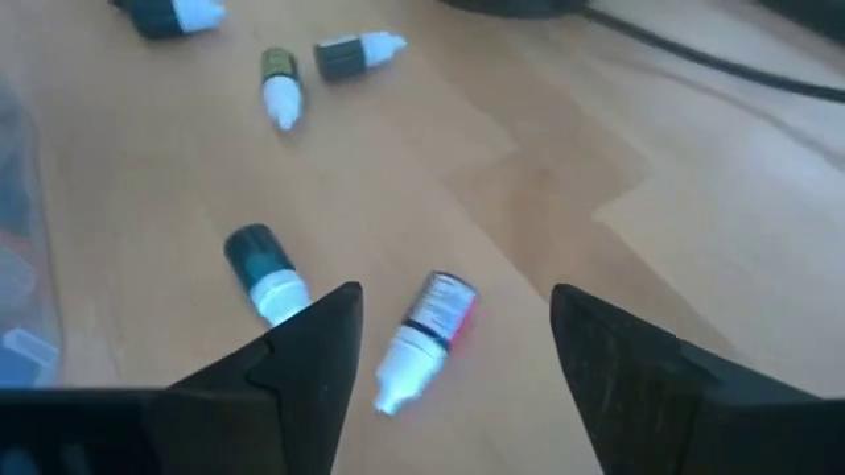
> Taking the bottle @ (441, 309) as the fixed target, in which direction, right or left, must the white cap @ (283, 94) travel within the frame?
Right.
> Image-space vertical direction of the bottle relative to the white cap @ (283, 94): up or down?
Down.
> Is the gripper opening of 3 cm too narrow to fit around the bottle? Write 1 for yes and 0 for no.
0
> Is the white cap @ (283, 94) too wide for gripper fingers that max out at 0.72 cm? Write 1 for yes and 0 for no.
1
